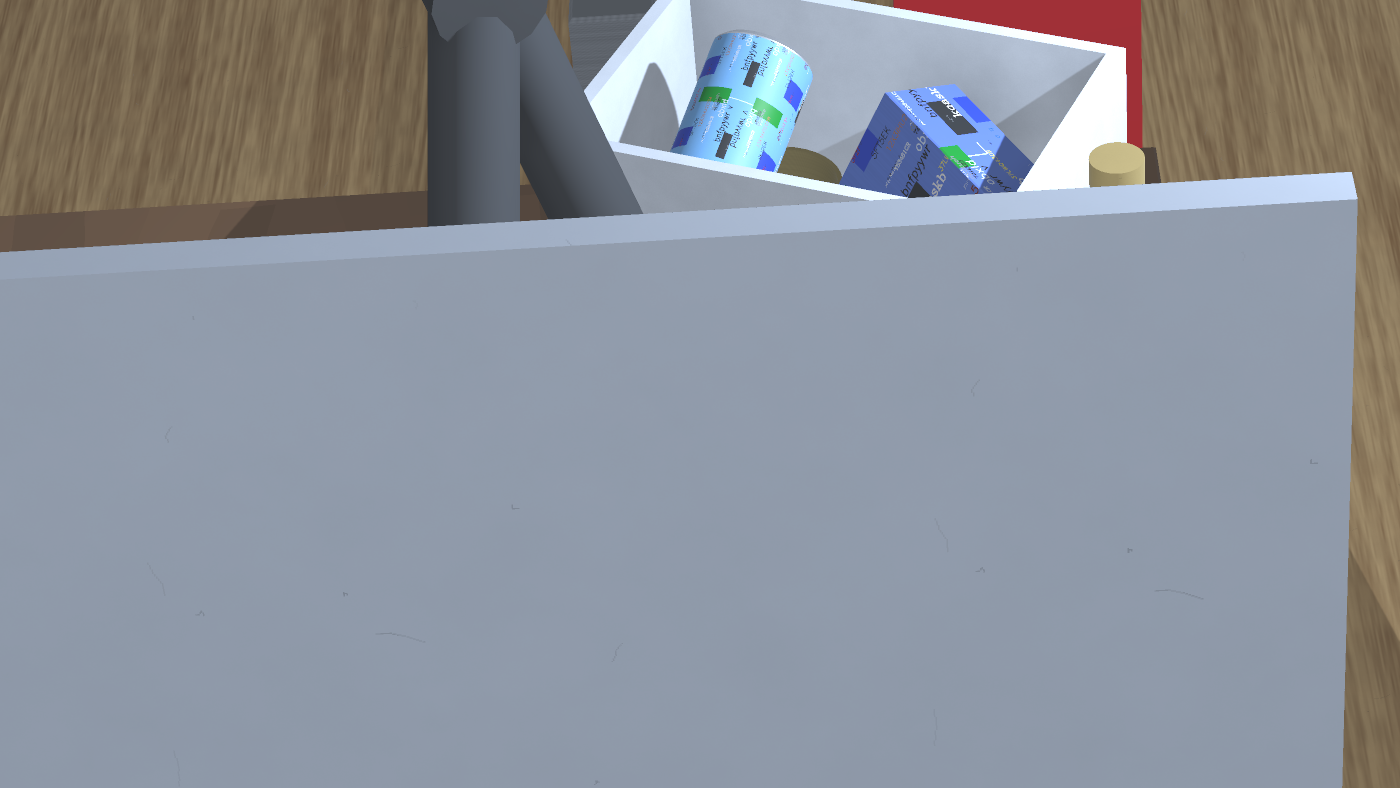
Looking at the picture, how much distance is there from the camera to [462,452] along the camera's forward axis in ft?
6.026

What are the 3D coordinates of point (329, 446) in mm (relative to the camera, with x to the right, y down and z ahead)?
(-160, 23, 1835)

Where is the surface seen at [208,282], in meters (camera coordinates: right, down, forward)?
(-0.206, -0.047, 1.782)

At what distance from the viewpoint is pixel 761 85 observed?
260.7 centimetres

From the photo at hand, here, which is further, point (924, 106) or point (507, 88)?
point (924, 106)

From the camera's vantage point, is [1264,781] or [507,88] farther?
[507,88]

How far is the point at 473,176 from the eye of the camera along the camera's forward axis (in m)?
2.312

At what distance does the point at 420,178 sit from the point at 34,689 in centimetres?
245.5

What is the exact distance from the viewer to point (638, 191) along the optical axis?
257.1 cm

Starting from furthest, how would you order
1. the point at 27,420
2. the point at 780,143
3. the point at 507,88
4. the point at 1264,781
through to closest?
the point at 780,143
the point at 507,88
the point at 1264,781
the point at 27,420

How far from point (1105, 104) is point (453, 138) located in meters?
0.474

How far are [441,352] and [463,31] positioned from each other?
53.7cm

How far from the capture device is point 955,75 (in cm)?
266.5

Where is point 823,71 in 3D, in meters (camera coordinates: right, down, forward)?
(0.079, -0.205, 2.707)

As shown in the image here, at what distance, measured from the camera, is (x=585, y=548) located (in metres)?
1.869

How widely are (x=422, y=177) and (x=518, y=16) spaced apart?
2.041 meters

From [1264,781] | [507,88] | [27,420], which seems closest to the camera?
[27,420]

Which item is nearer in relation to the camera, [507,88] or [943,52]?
[507,88]

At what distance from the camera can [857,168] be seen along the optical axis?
264.6cm

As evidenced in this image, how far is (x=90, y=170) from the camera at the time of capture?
14.448ft

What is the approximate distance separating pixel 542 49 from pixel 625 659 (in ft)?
1.785

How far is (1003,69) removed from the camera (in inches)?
104.19

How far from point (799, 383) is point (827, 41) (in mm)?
904
